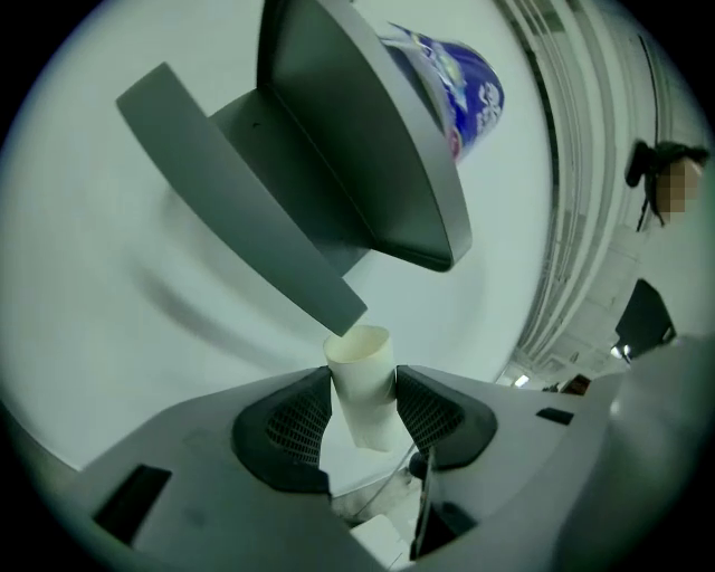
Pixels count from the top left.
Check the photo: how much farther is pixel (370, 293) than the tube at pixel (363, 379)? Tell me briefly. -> About 0.081 meters further away.
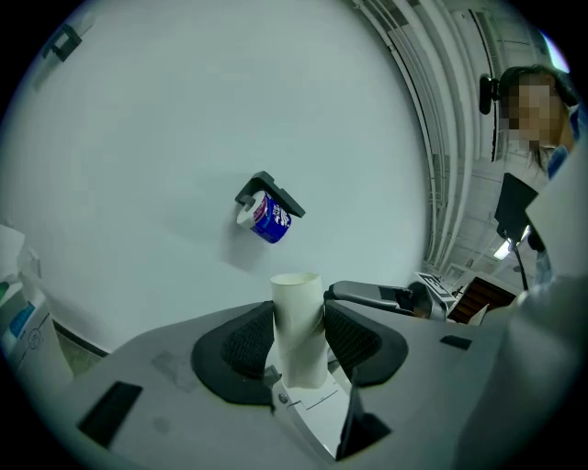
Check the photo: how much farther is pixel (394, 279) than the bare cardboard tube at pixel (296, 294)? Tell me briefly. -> About 1.376 meters further away.
